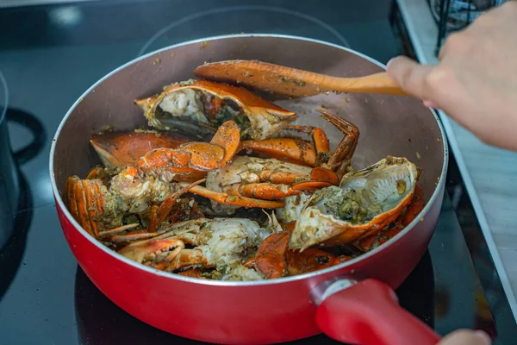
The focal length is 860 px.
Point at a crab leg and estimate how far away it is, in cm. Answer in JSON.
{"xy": [274, 189], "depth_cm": 64.2}
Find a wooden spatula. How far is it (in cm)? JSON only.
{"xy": [292, 78], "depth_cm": 64.9}
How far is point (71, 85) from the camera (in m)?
0.797
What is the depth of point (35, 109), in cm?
77.3
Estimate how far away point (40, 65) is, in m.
0.815
